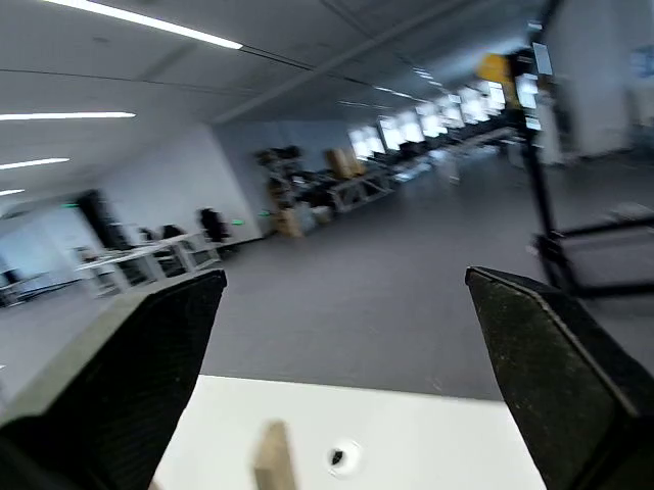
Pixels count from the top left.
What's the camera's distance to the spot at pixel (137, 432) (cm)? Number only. 6.4
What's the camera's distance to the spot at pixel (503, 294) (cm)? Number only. 7.7
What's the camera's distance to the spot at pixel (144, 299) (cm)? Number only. 6.6
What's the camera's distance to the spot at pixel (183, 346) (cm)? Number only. 7.3
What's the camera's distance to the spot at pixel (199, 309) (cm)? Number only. 8.1
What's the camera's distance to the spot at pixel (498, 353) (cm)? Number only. 8.7
